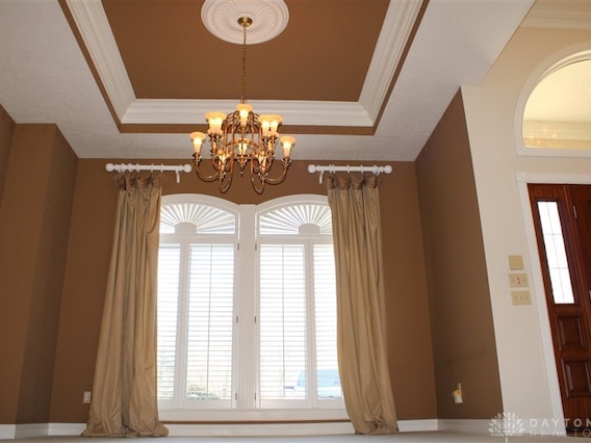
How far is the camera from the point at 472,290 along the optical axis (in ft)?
13.7

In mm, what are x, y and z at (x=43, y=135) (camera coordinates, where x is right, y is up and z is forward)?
(-2301, 783, 4745)

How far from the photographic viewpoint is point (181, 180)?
5.44 meters

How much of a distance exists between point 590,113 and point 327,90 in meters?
2.59

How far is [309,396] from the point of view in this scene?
486 cm

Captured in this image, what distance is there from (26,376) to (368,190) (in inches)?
138

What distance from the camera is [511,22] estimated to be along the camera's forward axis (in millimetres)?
3681

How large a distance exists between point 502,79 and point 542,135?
1011 mm

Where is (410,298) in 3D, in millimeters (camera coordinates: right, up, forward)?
(1141, -770, 5226)

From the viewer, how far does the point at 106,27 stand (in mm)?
3974

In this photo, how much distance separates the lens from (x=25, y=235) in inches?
176

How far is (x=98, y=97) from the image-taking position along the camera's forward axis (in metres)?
4.41

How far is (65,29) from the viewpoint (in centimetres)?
357

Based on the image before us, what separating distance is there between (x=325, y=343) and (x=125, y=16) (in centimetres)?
331

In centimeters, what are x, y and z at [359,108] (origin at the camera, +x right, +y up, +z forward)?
(62, 110, 510)

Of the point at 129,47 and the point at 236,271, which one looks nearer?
the point at 129,47

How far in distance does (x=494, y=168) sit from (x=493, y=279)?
2.92 ft

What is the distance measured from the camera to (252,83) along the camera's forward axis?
4.75 meters

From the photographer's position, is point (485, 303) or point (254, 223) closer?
point (485, 303)

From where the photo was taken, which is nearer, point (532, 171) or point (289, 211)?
point (532, 171)

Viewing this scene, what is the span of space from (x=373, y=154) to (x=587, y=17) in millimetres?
2204
